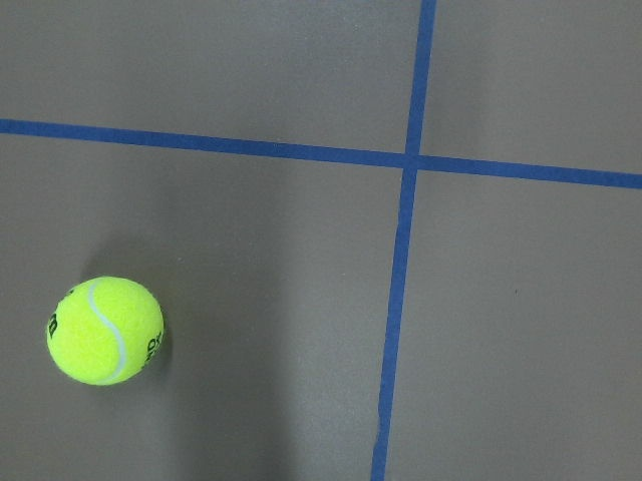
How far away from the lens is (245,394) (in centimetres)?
34.1

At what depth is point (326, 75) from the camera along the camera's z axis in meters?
0.322

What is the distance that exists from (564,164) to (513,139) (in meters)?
0.040

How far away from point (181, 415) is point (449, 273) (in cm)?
22.3

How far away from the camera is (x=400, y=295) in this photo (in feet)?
1.092

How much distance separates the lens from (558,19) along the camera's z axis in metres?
0.315

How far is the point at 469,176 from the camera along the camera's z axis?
1.066 feet

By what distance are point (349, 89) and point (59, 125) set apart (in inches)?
8.14

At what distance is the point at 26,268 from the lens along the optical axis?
336 millimetres

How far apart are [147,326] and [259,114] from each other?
16.0 centimetres

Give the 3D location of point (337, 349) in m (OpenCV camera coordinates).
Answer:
(0.012, 0.081, 0.337)

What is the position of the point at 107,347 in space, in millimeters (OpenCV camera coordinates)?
(-127, 65, 275)

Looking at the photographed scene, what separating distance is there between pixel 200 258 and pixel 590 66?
0.303 metres

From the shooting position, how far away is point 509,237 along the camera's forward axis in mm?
327

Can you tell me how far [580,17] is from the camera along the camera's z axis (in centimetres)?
31.4

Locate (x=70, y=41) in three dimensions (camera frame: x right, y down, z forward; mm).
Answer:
(-176, -139, 324)

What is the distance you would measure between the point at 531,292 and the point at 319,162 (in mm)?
177

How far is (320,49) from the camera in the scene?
0.320 m
